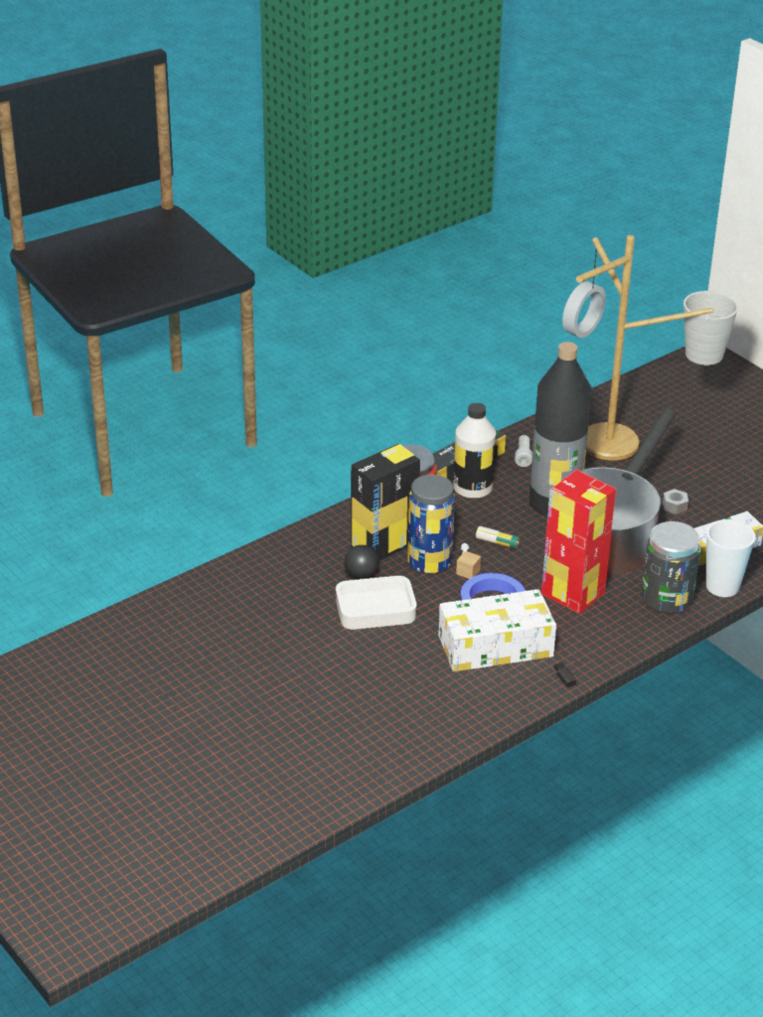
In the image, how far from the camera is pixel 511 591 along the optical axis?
306.9cm

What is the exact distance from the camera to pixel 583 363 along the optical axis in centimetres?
490.2

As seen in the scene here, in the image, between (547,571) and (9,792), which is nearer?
(9,792)

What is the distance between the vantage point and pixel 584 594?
3.026 m

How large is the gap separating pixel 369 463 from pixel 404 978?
926 mm

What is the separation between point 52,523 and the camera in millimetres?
4343

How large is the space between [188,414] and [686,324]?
5.678 feet

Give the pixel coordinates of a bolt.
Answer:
[524,452]

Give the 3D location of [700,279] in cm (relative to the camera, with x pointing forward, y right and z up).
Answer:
(524.7, 86.9, 62.3)

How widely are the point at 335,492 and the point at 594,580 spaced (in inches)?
58.81

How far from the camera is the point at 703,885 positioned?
138.27 inches

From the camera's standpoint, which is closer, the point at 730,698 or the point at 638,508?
the point at 638,508

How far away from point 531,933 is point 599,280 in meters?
2.301

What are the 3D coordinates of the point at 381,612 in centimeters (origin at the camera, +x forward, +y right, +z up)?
(300.1, -0.1, -16.2)

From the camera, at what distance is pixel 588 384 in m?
3.125

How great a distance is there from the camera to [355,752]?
2.789 m

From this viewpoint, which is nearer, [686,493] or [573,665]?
[573,665]

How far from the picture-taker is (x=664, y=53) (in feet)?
21.101

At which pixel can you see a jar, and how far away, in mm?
(671, 567), 2985 mm
